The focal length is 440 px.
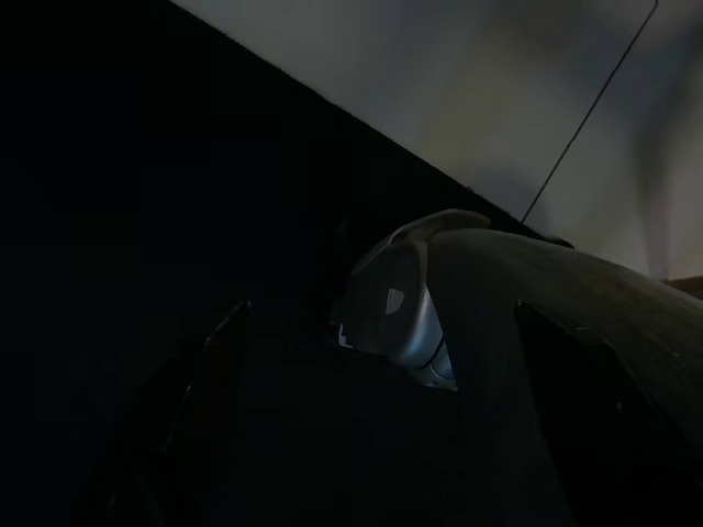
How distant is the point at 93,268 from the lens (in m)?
0.518

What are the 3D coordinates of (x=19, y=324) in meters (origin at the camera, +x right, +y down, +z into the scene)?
(-0.390, 0.071, 0.510)

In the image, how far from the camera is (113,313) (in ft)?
1.719

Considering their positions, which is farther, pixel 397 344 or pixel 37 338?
pixel 37 338

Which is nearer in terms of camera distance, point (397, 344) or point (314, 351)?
point (397, 344)

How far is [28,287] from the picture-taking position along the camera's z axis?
509 millimetres

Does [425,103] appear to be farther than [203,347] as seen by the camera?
Yes

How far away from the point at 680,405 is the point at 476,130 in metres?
0.566

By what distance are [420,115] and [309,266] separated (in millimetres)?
249

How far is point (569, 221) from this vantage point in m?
0.626

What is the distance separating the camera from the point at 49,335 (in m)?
0.516

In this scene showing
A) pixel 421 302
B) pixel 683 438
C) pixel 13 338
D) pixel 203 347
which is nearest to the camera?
pixel 683 438

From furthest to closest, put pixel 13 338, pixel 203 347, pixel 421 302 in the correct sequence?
1. pixel 13 338
2. pixel 421 302
3. pixel 203 347

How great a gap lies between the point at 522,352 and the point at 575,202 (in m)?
0.591

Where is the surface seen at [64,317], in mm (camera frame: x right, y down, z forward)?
(-342, 64, 517)

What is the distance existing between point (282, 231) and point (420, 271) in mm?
316

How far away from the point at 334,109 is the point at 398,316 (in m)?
0.360

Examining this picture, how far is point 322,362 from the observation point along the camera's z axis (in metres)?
0.554

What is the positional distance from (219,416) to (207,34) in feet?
1.842

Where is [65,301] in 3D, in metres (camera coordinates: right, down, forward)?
(-0.340, 0.044, 0.516)

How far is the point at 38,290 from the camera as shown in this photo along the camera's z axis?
51.1 cm

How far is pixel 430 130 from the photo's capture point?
0.588 meters

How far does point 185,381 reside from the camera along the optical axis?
0.249ft
